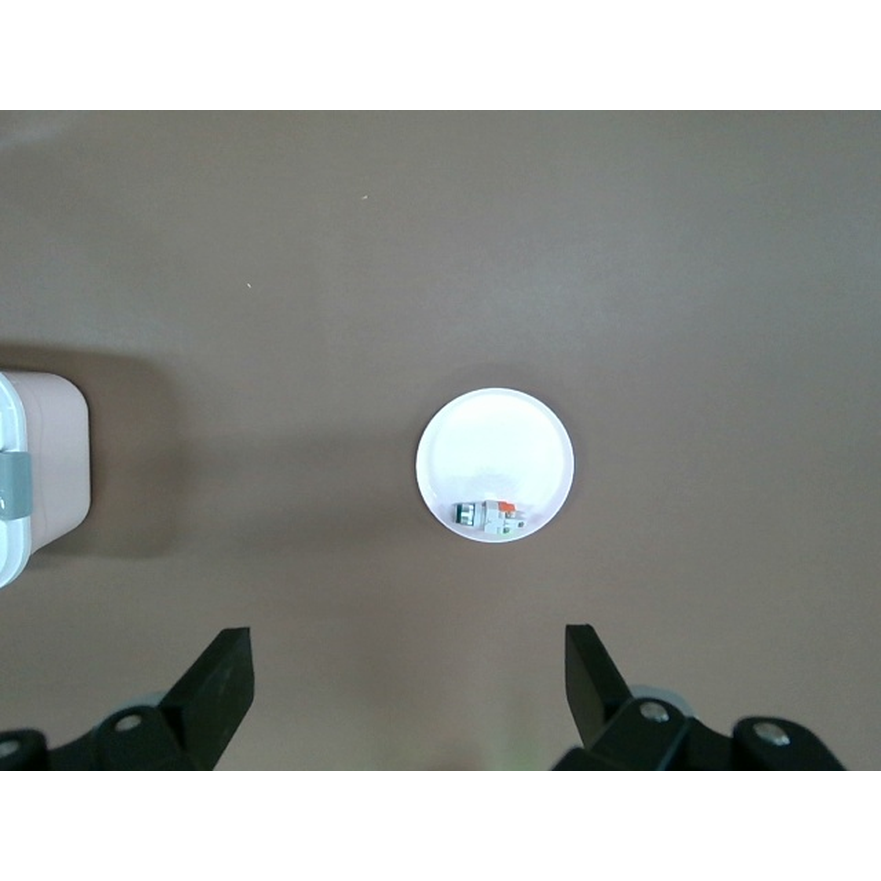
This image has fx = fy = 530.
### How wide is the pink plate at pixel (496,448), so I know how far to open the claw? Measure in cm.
18.8 centimetres

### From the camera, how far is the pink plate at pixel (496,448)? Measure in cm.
63.9 centimetres

